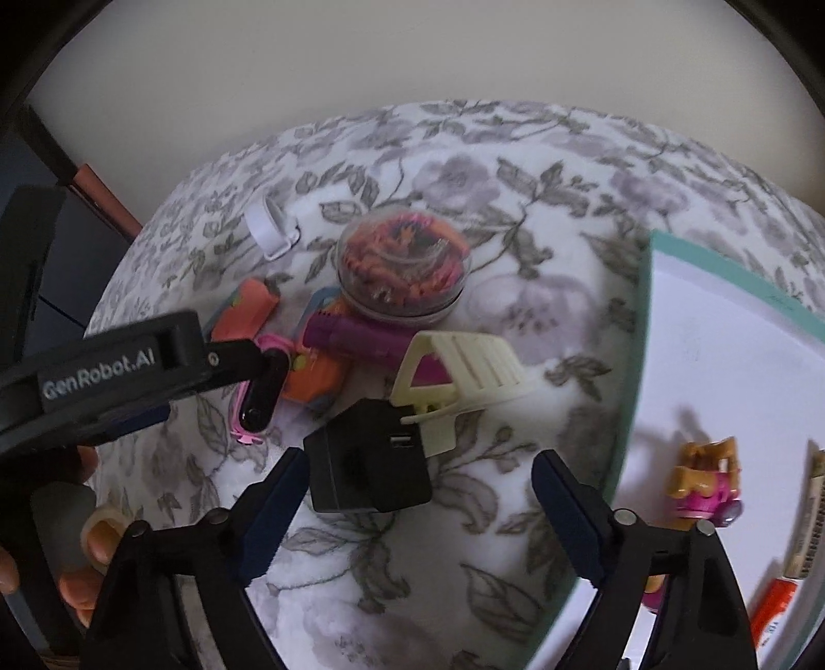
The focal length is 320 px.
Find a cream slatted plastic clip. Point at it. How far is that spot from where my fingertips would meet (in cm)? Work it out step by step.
Where the fingertips would meet: at (420, 450), depth ≈ 12.9 cm
Cream slatted plastic clip: at (485, 370), depth ≈ 11.3 cm
Forward = object depth - fingertip depth = 11.3 - 12.9 = -1.6 cm
Right of the fingertips ≈ 2.3 cm
Down from the fingertips ≈ -3.4 cm
Total distance = √(forward² + right² + down²) = √((-1.6)² + 2.3² + (-3.4)²) = 4.4 cm
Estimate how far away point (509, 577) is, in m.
0.113
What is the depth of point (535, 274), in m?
0.166
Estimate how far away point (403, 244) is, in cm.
15.3
